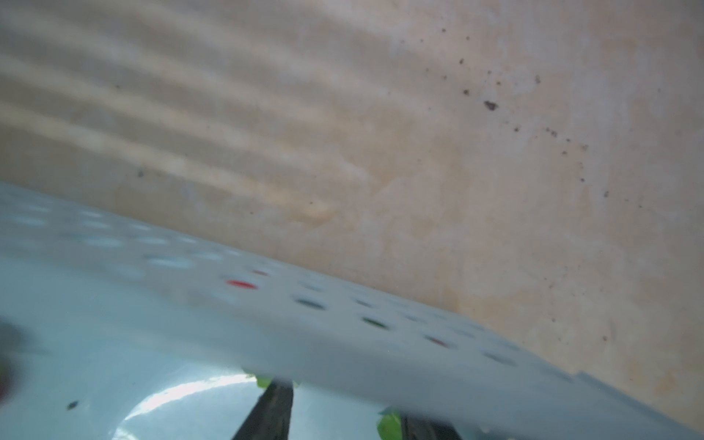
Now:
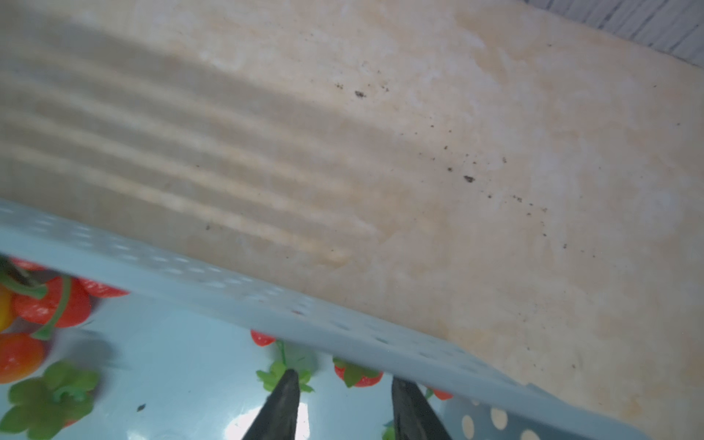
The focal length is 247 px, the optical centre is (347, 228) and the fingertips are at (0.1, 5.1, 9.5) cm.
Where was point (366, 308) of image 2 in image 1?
[356, 276]
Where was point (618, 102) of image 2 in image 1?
out of view
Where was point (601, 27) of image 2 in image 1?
out of view
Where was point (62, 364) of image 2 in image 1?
out of view
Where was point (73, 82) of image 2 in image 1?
out of view
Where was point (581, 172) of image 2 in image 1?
[634, 96]
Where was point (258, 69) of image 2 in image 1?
out of view
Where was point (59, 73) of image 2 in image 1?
out of view
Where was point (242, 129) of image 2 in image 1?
[178, 32]
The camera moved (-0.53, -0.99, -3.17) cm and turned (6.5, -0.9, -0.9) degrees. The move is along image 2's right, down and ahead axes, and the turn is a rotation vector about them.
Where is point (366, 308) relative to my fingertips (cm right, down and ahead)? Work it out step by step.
Same point in image 1: (356, 276)
Lens distortion: small
Corrected for the turn = (356, 276) rotated by (-6.5, 0.9, 0.9) degrees = (359, 306)
Parallax in x = 359 − 366 = -7 px, too small to triangulate
Depth by eye ≈ 13.6 cm
Right of the camera ≈ 1.0 cm
Down from the camera ≈ 4.1 cm
Offset = (right, down, depth) − fingertips = (1.0, 4.1, 13.6) − (0.1, 5.1, 9.5) = (0.9, -1.0, 4.1) cm
Is that point where the fingertips would close? no
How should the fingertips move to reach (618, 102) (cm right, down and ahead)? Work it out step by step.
Same point in image 1: out of view, so can't triangulate
Depth by eye ≈ 15.6 cm
Right of the camera ≈ 17.1 cm
Down from the camera ≈ -7.4 cm
Offset = (right, down, depth) − fingertips = (17.1, -7.4, 15.6) − (0.1, 5.1, 9.5) = (17.0, -12.5, 6.1) cm
Is that point where the fingertips would close? no
